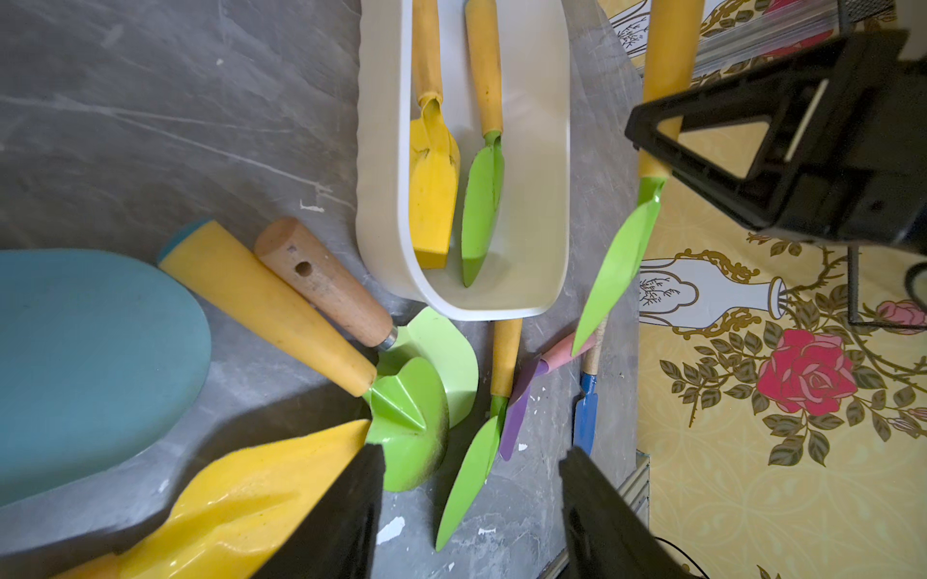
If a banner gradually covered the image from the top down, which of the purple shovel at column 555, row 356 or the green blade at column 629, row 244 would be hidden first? The green blade.
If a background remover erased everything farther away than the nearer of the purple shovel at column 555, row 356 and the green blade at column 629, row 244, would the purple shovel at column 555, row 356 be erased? Yes.
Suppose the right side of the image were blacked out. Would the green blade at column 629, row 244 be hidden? Yes.
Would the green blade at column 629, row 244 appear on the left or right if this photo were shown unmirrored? Right.
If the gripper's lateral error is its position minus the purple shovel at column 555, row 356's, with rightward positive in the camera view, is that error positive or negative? Negative.
